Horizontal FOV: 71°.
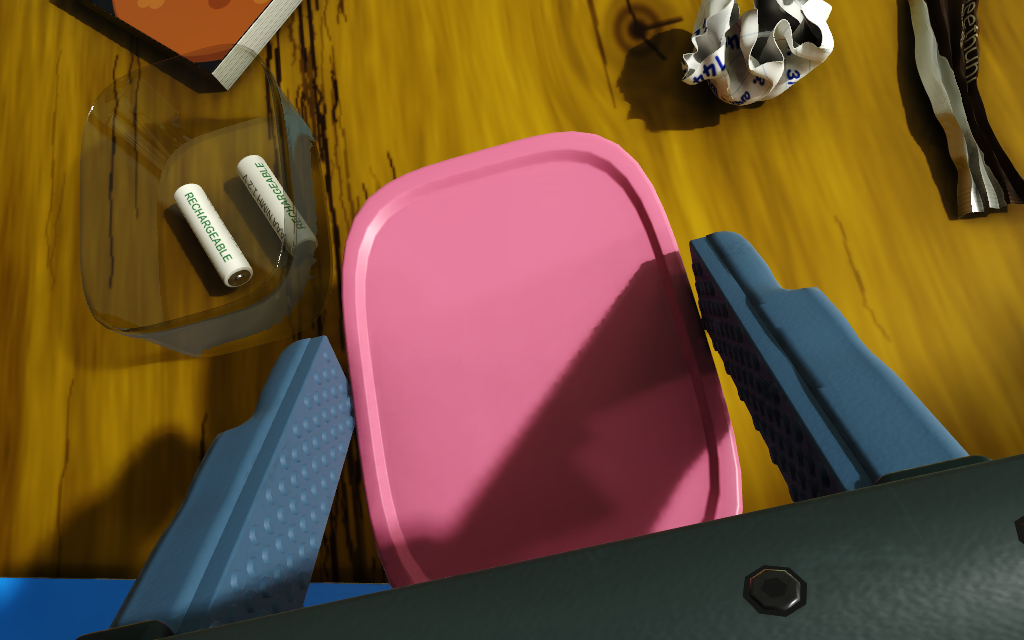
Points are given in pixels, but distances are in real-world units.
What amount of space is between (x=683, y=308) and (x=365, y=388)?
69mm

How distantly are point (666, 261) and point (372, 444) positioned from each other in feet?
0.24

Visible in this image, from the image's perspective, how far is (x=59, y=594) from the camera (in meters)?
0.23

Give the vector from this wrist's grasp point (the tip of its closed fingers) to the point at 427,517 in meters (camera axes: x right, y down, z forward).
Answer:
(-0.017, 0.038, -0.008)

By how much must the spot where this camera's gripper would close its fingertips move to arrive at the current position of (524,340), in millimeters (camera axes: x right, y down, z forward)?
(2, 3, 0)

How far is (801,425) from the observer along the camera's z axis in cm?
9.1

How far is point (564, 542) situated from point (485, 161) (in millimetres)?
85

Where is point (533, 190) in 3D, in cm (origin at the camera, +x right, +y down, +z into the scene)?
(0.5, -2.9, 16.3)

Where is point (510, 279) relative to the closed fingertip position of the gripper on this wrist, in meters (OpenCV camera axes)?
(-0.001, -0.011, 0.005)

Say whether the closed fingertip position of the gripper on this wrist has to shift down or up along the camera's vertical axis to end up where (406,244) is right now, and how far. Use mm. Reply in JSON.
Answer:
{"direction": "up", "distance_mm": 19}

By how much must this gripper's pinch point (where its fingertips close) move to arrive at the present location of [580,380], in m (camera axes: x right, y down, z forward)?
(0.013, 0.011, -0.005)

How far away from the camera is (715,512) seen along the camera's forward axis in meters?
0.13

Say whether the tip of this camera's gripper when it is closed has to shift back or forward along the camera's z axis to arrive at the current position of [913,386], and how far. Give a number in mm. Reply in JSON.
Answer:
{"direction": "forward", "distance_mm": 56}

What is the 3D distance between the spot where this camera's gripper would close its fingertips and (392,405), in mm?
31

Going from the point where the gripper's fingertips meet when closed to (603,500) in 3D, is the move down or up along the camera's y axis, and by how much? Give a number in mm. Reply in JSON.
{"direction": "down", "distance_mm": 33}

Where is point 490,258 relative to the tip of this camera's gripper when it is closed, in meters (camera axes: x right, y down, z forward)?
(-0.005, -0.015, 0.007)

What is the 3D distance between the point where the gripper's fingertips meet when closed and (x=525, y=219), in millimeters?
26

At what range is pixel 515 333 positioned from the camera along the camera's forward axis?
15.3cm

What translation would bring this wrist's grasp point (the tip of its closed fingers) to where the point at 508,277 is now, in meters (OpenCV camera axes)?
(-0.001, -0.011, 0.005)

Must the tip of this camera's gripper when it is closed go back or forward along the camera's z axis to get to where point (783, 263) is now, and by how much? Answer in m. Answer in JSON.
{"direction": "forward", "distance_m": 0.074}
